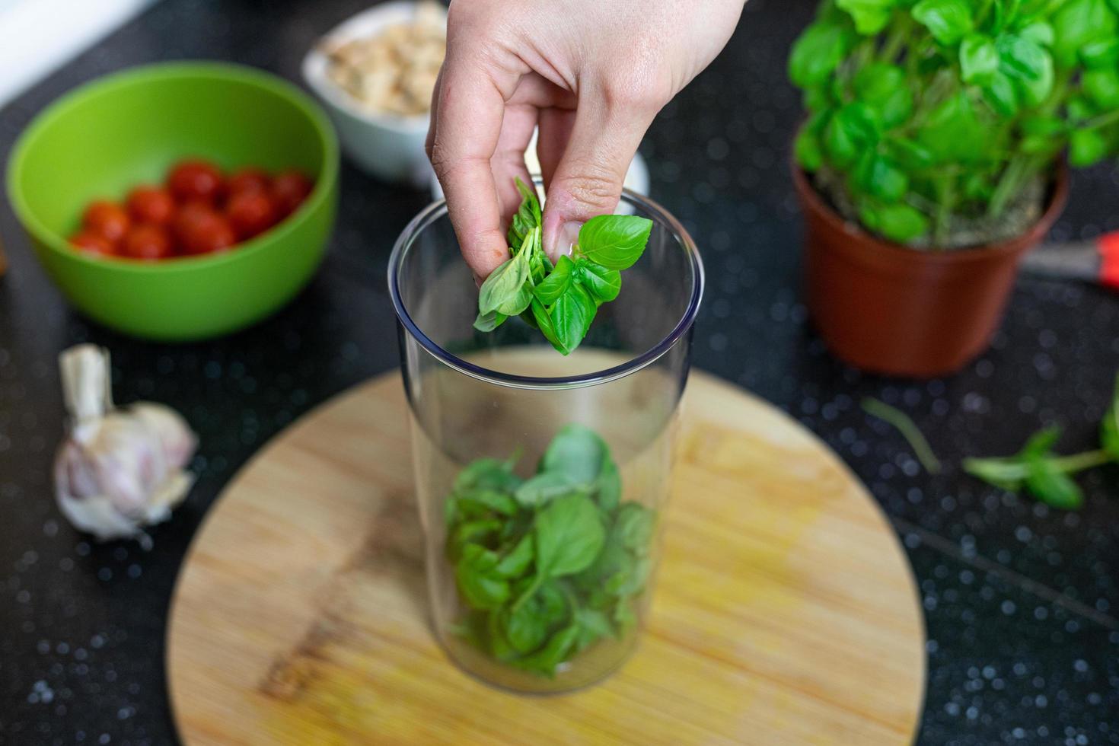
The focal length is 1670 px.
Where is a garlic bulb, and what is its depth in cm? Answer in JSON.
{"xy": [118, 454], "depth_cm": 68.3}
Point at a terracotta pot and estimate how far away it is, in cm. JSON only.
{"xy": [907, 291], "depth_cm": 72.3}
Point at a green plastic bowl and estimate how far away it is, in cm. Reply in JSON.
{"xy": [142, 152], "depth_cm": 83.9}
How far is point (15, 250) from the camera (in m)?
0.839
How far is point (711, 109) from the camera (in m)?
0.929
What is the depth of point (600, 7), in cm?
54.3
